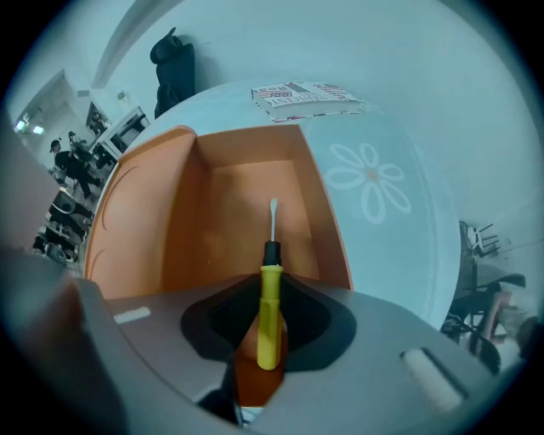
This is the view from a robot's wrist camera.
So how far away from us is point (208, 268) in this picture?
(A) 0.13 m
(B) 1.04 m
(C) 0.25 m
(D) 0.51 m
A
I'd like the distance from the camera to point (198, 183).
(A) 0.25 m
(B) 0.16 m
B
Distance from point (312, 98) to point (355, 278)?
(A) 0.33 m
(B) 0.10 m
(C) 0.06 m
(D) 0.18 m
A
